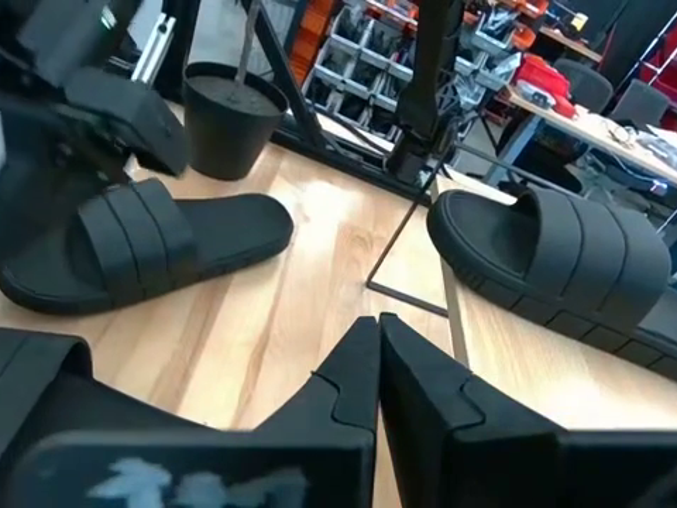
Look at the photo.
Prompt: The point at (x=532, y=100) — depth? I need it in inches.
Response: 81.0

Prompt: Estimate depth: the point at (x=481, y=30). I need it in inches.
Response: 75.7

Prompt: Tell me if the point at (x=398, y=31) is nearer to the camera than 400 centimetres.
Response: Yep

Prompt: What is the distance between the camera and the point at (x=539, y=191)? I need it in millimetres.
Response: 299

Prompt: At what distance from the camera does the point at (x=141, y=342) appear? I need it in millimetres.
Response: 330

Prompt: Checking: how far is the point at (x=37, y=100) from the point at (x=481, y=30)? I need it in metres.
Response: 2.075

